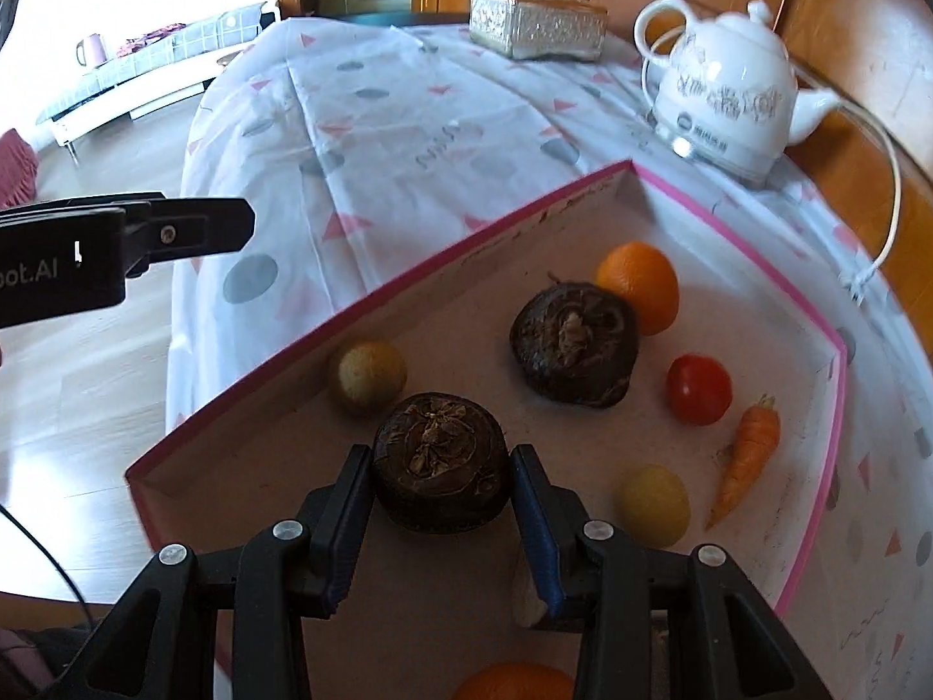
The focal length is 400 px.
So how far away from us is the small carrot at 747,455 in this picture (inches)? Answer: 4.8in.
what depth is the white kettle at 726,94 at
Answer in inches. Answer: 8.7in.
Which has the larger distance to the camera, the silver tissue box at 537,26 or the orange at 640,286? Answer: The silver tissue box.
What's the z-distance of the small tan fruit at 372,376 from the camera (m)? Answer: 0.121m.
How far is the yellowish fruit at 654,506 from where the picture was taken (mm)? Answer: 105mm.
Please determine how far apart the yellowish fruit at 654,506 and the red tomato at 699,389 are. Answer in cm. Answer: 5.1cm.
